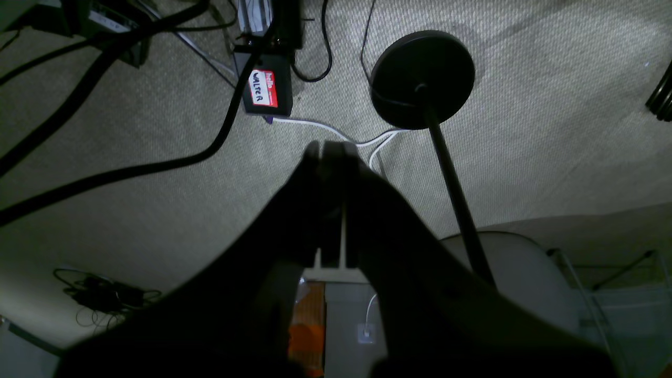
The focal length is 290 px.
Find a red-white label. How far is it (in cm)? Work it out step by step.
Location: (265, 90)
Edge pixels: (261, 69), (264, 106)
Apparent size = √((264 - 261)² + (106 - 69)²) = 37 px
Real size ≈ 6.6 cm
Depth = focal length × real size / apparent size = 290 × 6.6 / 37 = 51.7 cm
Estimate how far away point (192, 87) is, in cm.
61.3
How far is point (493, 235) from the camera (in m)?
1.062
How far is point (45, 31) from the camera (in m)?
0.520
